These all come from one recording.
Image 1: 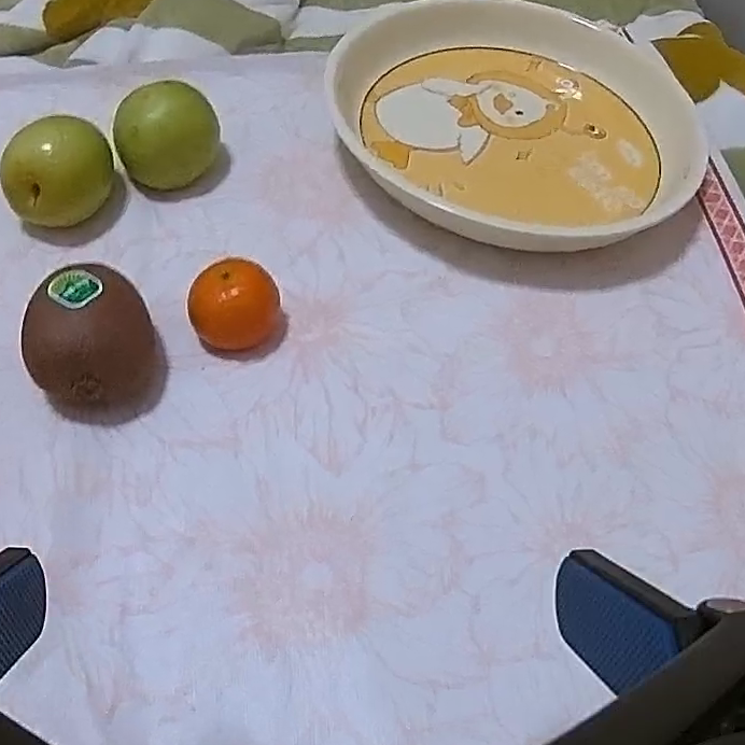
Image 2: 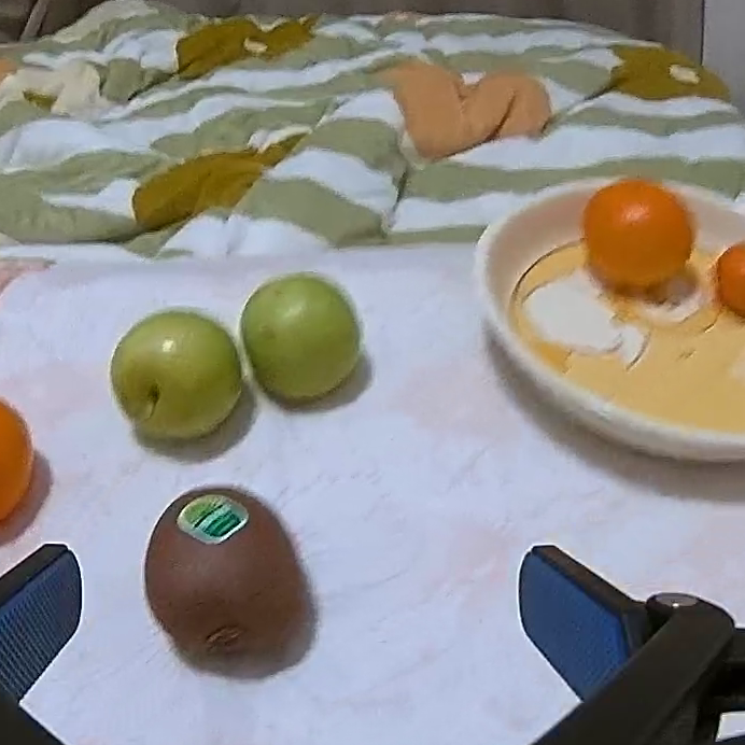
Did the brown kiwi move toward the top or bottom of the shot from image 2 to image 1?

top

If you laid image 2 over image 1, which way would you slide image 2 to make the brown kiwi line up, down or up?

up

